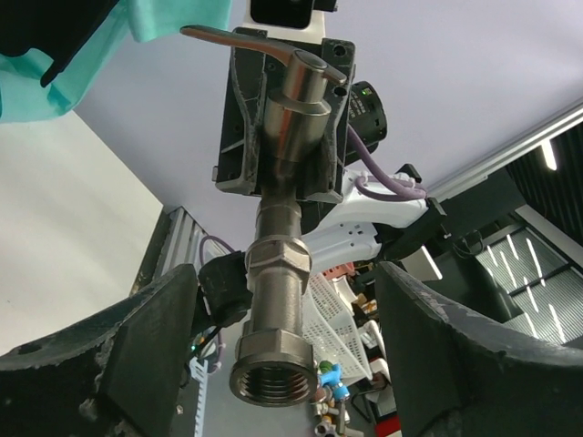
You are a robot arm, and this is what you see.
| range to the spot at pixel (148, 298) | 10.5 centimeters |
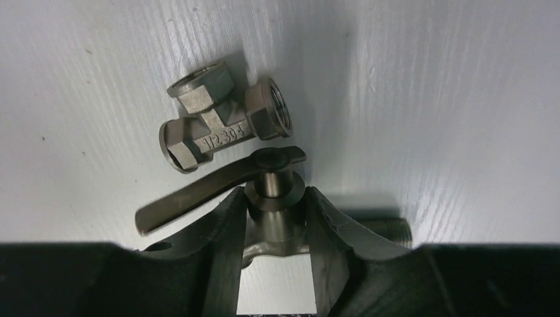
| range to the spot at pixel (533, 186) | 15.0 centimeters |
